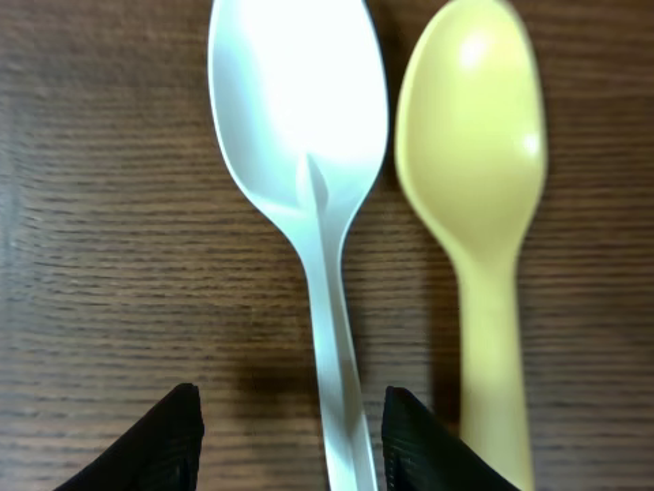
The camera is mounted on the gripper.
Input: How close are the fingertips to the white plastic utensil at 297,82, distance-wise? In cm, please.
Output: around 6.8cm
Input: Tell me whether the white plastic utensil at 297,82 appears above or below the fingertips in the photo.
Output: above
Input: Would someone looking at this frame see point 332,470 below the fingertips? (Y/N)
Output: Y
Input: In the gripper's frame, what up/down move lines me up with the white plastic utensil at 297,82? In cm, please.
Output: up by 6.4cm
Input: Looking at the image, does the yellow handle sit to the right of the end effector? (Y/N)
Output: Y
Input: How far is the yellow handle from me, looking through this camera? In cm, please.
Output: around 9.8cm
